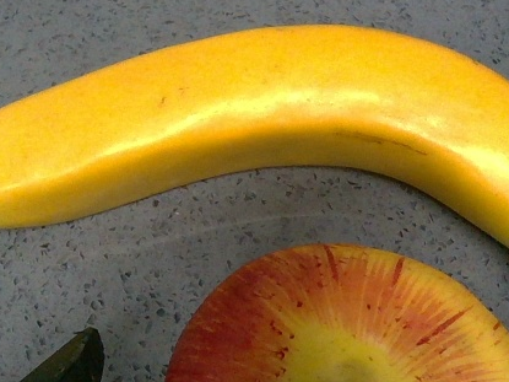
the banana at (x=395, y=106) relative to gripper (m; use signs: + is right and down and forward):
(0.028, -0.034, 0.050)
